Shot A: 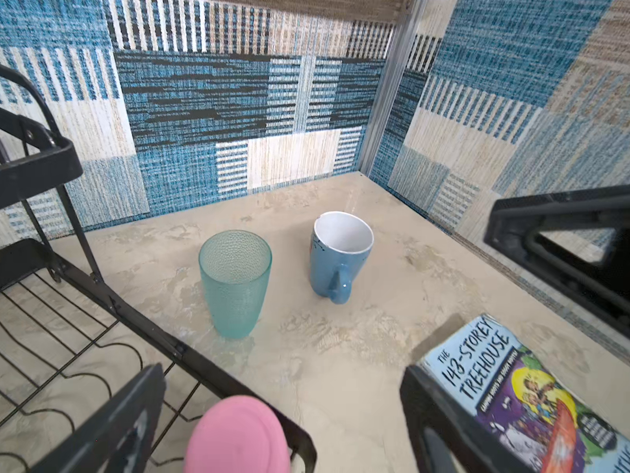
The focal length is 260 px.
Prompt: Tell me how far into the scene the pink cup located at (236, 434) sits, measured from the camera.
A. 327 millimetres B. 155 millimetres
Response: B. 155 millimetres

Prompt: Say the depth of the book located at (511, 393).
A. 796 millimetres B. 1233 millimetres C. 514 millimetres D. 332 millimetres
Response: D. 332 millimetres

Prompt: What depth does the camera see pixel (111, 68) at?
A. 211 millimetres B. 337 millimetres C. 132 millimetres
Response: B. 337 millimetres

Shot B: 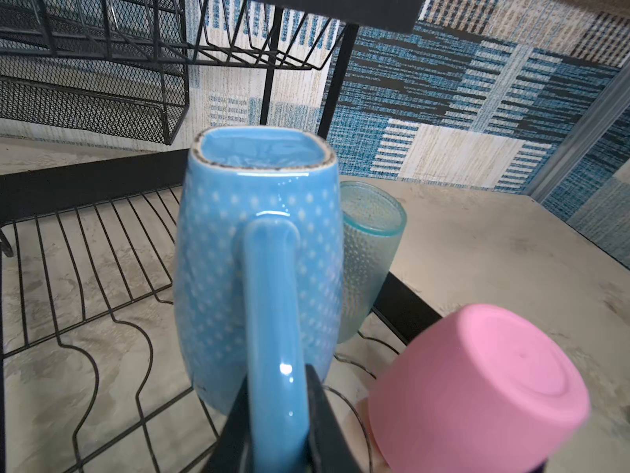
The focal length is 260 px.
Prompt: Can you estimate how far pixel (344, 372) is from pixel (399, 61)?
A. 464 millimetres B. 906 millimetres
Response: A. 464 millimetres

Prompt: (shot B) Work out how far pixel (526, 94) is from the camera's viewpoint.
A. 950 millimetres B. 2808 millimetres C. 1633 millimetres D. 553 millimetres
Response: D. 553 millimetres

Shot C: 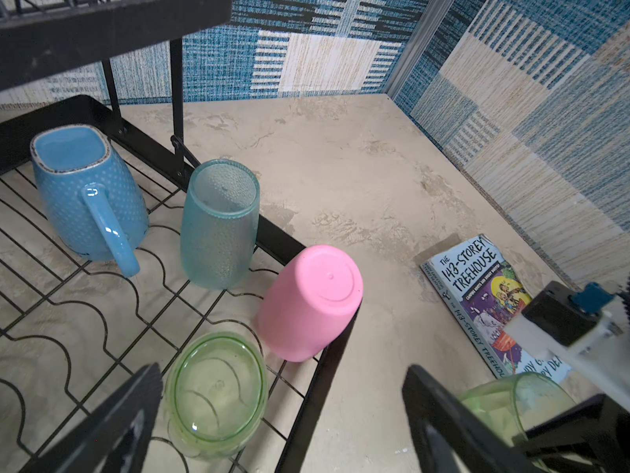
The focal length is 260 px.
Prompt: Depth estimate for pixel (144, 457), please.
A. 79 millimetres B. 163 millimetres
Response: A. 79 millimetres

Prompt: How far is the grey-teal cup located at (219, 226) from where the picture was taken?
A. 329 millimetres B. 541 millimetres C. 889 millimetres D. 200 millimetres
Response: D. 200 millimetres

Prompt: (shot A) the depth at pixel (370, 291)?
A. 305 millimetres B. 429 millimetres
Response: B. 429 millimetres

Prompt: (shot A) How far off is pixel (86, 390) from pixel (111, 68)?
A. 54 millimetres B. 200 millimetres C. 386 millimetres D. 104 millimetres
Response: C. 386 millimetres

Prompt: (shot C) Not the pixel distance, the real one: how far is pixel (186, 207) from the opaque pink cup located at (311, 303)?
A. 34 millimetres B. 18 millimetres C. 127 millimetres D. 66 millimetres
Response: C. 127 millimetres

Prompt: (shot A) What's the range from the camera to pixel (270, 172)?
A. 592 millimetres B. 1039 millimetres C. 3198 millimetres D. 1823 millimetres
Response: A. 592 millimetres

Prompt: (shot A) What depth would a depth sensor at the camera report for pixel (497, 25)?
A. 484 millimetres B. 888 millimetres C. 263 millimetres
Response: A. 484 millimetres

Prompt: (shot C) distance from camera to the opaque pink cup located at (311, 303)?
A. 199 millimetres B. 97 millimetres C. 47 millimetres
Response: A. 199 millimetres

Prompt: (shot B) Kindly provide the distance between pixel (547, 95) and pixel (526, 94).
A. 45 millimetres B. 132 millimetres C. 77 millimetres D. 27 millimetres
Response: A. 45 millimetres

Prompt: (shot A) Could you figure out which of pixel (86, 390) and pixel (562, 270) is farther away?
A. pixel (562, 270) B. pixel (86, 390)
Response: B. pixel (86, 390)

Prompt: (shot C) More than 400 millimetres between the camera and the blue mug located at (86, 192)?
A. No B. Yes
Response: A. No

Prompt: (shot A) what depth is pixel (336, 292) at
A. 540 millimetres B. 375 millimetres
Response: B. 375 millimetres

